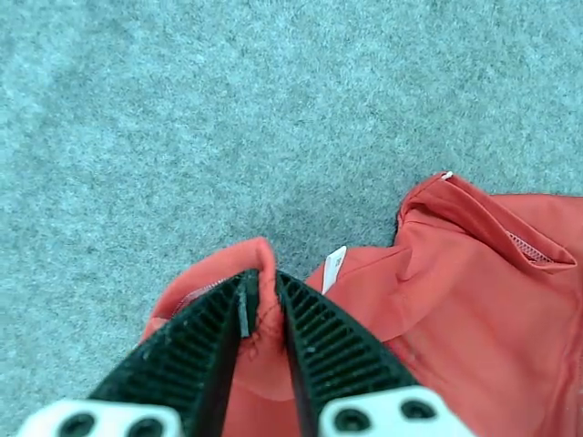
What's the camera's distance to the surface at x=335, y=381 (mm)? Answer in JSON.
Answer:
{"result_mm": 85}
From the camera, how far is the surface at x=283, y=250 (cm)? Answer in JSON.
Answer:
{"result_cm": 23.4}
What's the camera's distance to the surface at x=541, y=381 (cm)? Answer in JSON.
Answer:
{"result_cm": 25.5}
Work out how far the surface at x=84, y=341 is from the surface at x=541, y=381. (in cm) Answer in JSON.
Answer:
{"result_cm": 26.8}
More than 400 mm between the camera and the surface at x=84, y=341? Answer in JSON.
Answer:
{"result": false}
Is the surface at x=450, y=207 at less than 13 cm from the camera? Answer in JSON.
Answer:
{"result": false}
